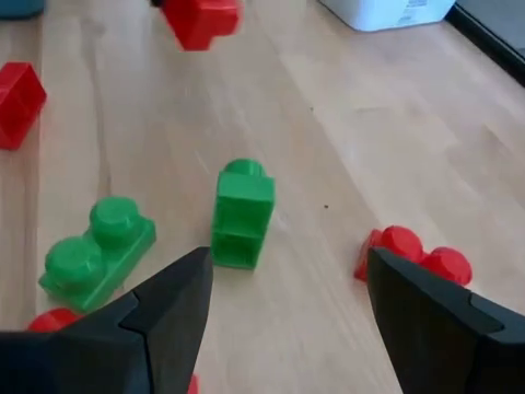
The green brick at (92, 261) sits 18.1 centimetres from the camera.
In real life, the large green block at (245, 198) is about 7.0 centimetres long.
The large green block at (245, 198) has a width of 3.1 centimetres.
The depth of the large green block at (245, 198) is 18.8 centimetres.
